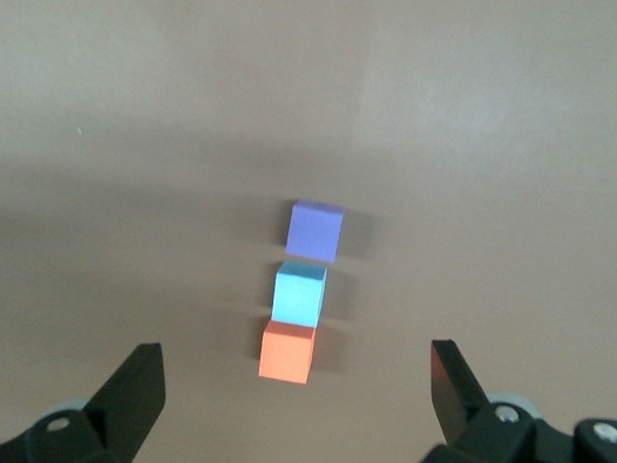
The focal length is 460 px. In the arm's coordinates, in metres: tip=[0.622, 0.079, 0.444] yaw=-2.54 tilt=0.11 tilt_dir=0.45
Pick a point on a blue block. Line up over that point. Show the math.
Blue block: at (316, 222)
Spot straight below the gripper: (352, 195)
Gap right in the picture ≈ -0.042 m
Gap up in the picture ≈ -0.026 m
Picture right, in the arm's axes = (cos(yaw), sin(yaw)) = (cos(-2.54), sin(-2.54)) = (-0.824, -0.566)
Picture up, in the arm's axes = (-sin(yaw), cos(yaw)) = (0.566, -0.824)
Move = gap right × picture right + gap up × picture up = -0.042 × (-0.824, -0.566) + (-0.026) × (0.566, -0.824) = (0.020, 0.045) m
Goal = tip + move = (0.622, 0.079) + (0.020, 0.045) = (0.642, 0.124) m
Length of the move = √(0.020² + 0.045²) = 0.049 m
Lined up to begin with (within 0.02 m)? 0.049 ≥ 0.02, so no
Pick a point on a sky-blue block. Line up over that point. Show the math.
Sky-blue block: at (299, 281)
Spot straight below the gripper: (352, 195)
Gap right in the picture ≈ -0.065 m
Gap up in the picture ≈ -0.103 m
Picture right, in the arm's axes = (cos(yaw), sin(yaw)) = (cos(-2.54), sin(-2.54)) = (-0.824, -0.566)
Picture up, in the arm's axes = (-sin(yaw), cos(yaw)) = (0.566, -0.824)
Move = gap right × picture right + gap up × picture up = -0.065 × (-0.824, -0.566) + (-0.103) × (0.566, -0.824) = (-0.005, 0.122) m
Goal = tip + move = (0.622, 0.079) + (-0.005, 0.122) = (0.617, 0.201) m
Length of the move = √((-0.005)² + 0.122²) = 0.122 m
Lined up to begin with (within 0.02 m)? 0.122 ≥ 0.02, so no
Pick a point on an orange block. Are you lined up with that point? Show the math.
Orange block: at (286, 342)
Spot straight below the gripper: (352, 195)
Gap right in the picture ≈ -0.083 m
Gap up in the picture ≈ -0.182 m
Picture right, in the arm's axes = (cos(yaw), sin(yaw)) = (cos(-2.54), sin(-2.54)) = (-0.824, -0.566)
Picture up, in the arm's axes = (-sin(yaw), cos(yaw)) = (0.566, -0.824)
Move = gap right × picture right + gap up × picture up = -0.083 × (-0.824, -0.566) + (-0.182) × (0.566, -0.824) = (-0.035, 0.197) m
Goal = tip + move = (0.622, 0.079) + (-0.035, 0.197) = (0.587, 0.276) m
Length of the move = √((-0.035)² + 0.197²) = 0.200 m
Lined up (within 0.02 m)? 0.200 ≥ 0.02, so no
